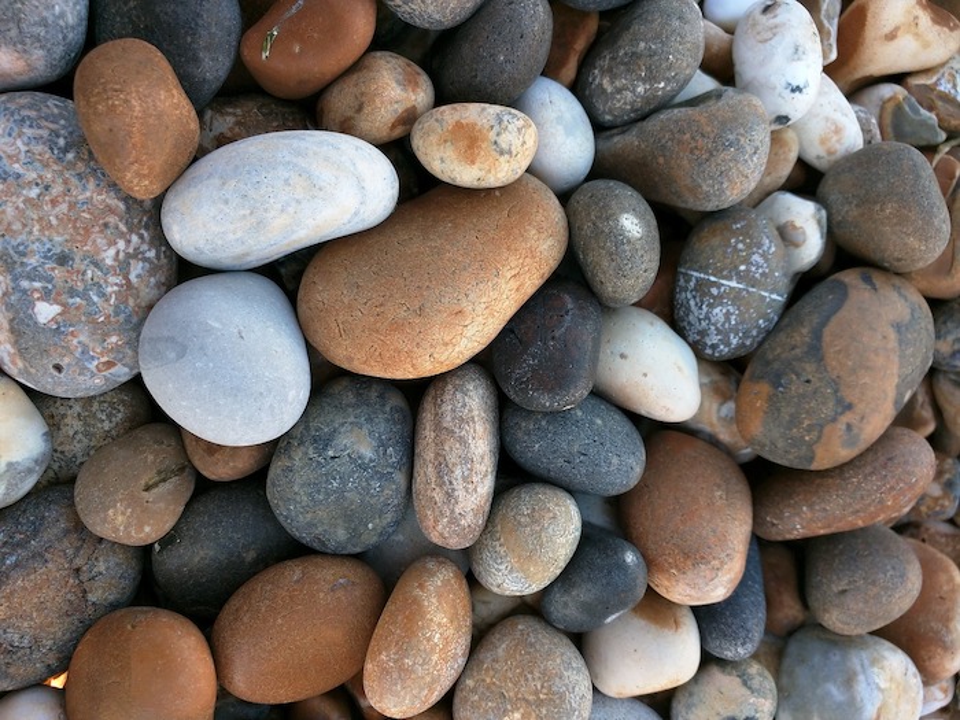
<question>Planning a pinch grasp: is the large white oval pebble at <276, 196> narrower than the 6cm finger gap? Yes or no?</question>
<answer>yes</answer>
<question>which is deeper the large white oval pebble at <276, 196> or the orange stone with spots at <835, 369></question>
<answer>the orange stone with spots</answer>
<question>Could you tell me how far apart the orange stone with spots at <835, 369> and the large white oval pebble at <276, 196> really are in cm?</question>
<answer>17.3cm</answer>
